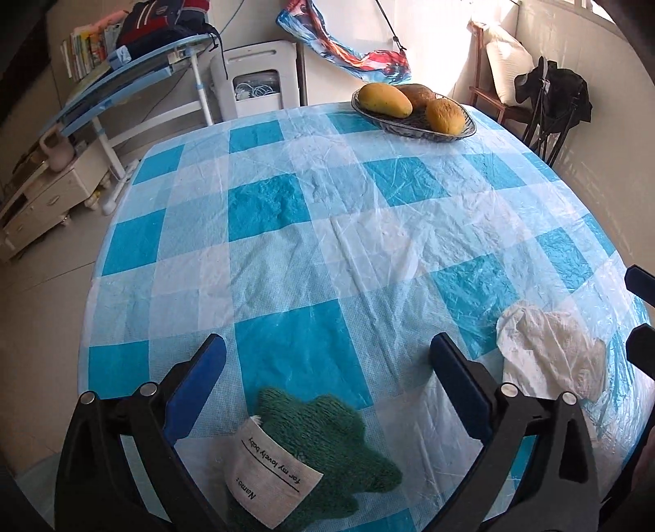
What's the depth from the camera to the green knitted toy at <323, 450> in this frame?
about 0.065 m
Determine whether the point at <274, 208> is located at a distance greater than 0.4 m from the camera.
no
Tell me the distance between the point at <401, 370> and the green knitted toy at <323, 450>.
about 0.055 m
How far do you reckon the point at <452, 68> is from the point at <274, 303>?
about 1.417 m
